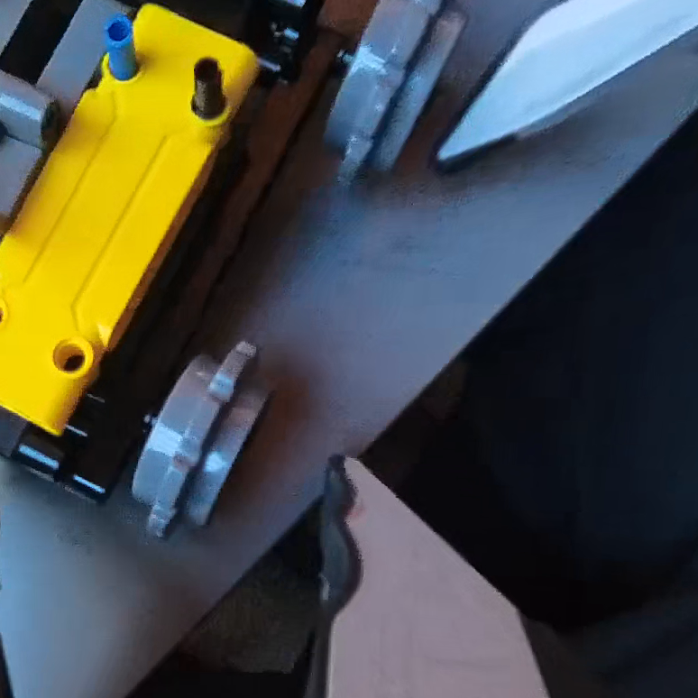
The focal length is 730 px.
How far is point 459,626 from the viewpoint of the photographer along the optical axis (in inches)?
3.57

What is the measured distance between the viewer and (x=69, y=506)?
5.58 inches

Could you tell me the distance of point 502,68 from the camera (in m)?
0.17

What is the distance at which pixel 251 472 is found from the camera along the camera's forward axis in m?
0.16

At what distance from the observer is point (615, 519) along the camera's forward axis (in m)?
0.35
